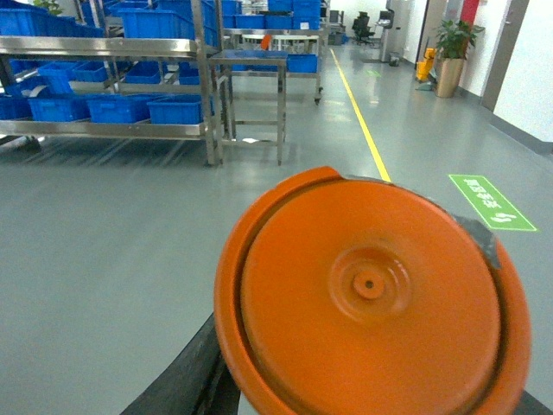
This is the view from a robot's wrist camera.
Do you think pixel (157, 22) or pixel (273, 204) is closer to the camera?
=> Pixel (273, 204).
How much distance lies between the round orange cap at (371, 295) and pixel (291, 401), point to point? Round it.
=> 0.03m.
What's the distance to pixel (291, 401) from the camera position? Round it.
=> 0.07m.
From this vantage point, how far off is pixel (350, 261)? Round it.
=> 0.07m.
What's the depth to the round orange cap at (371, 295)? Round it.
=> 0.07m.
